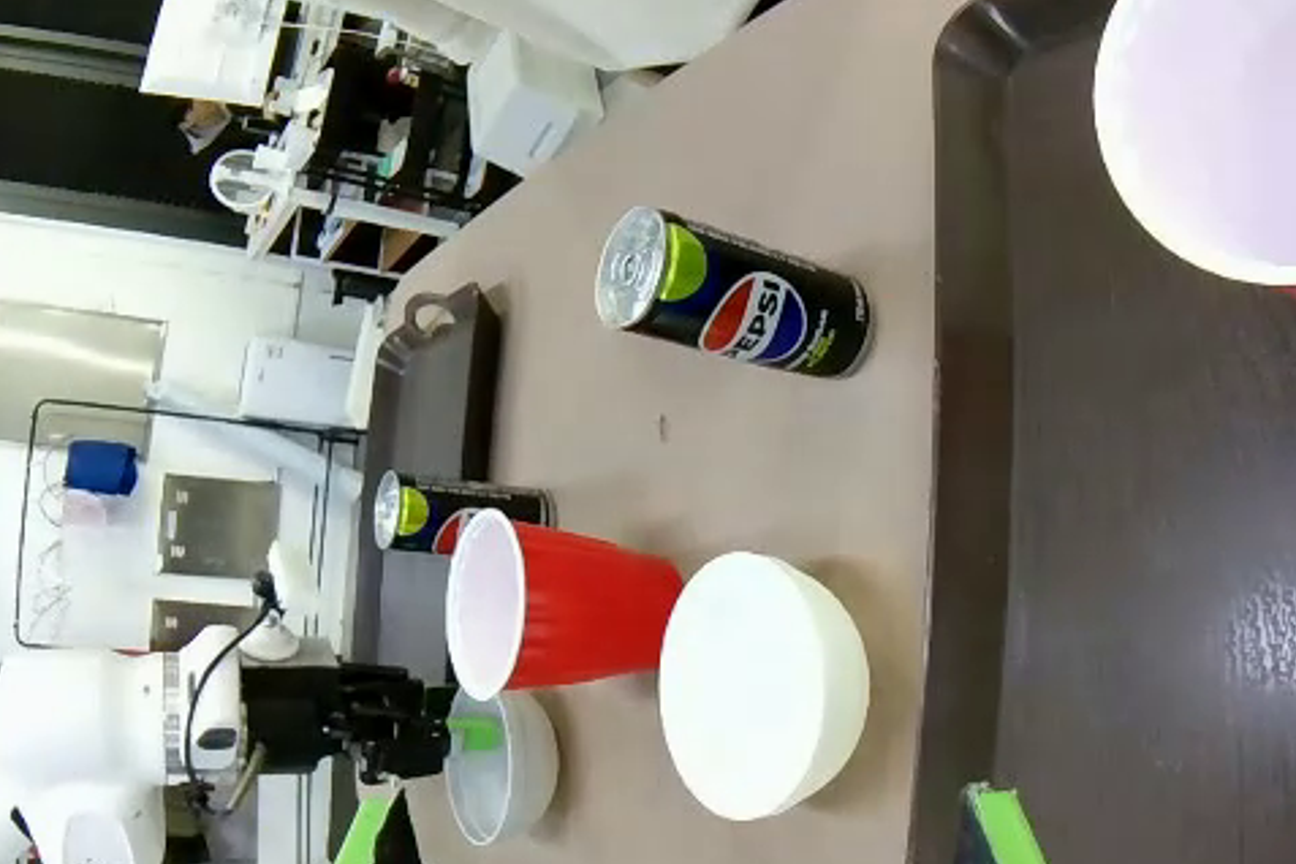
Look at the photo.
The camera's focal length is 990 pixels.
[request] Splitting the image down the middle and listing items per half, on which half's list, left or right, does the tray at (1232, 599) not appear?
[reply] left
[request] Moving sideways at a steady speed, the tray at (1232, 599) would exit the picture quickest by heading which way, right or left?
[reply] right
